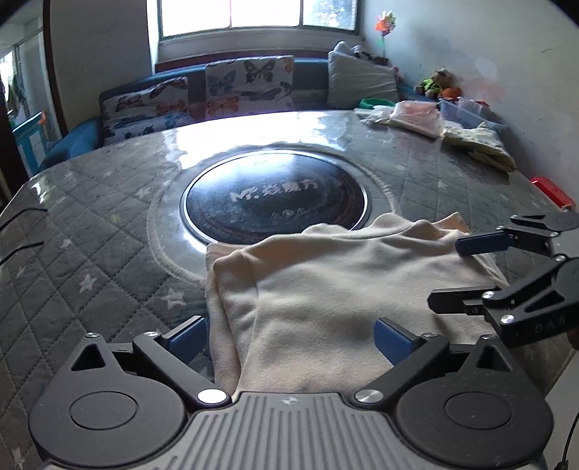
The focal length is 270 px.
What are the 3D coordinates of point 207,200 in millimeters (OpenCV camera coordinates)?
(-104, -67, 320)

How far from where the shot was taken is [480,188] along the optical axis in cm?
37.2

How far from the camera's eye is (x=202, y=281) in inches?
8.91

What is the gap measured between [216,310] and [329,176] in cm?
26.0

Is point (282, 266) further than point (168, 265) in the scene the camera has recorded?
No

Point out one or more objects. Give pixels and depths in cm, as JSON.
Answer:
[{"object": "yellowish cloth", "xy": [480, 148], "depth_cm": 45.5}, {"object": "cream garment", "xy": [336, 292], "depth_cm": 19.1}, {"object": "black round hob", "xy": [275, 197], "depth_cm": 32.6}, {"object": "quilted table", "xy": [91, 246], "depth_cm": 25.6}]

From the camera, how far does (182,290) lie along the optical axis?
219mm

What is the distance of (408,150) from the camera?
455 mm

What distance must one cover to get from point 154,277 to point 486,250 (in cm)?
31.4

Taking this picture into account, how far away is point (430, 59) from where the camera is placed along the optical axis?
152.6cm

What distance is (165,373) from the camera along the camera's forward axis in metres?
0.067

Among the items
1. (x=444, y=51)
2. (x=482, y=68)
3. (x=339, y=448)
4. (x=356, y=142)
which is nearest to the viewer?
(x=339, y=448)

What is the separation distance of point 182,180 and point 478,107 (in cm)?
173.0

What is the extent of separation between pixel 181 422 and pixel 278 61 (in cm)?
199.4

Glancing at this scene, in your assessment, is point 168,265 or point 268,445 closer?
point 268,445

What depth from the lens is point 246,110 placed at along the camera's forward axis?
1.588 meters

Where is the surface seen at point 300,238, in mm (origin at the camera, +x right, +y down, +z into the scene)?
(8, -14, 230)

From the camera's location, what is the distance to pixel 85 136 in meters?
1.106
